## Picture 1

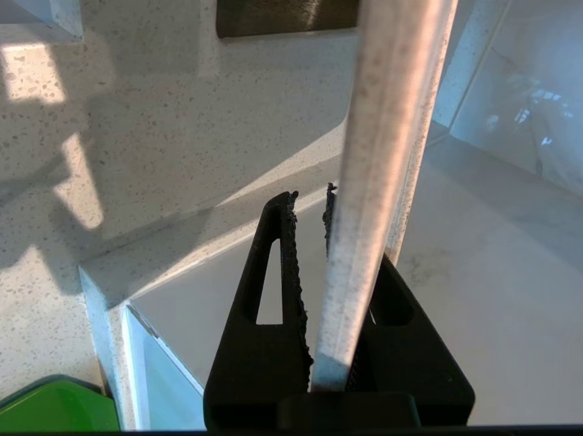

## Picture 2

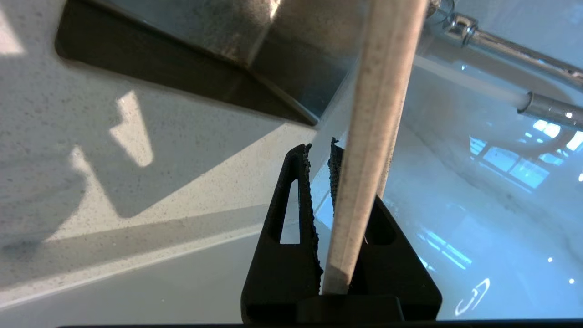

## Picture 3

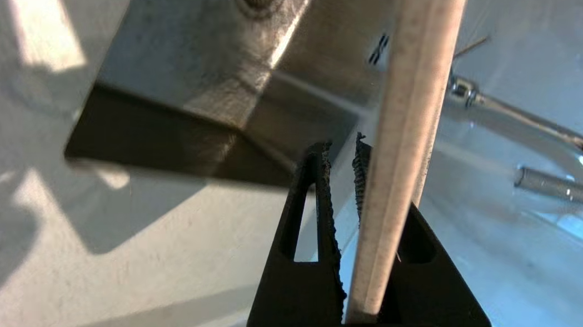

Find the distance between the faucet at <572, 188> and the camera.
Roughly 349 millimeters
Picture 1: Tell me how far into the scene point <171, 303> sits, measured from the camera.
Roughly 305 millimeters
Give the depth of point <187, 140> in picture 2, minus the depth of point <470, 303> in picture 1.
-74 millimeters
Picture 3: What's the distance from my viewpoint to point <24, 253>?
Roughly 255 millimeters
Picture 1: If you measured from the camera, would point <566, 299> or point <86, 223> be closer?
Point <86, 223>
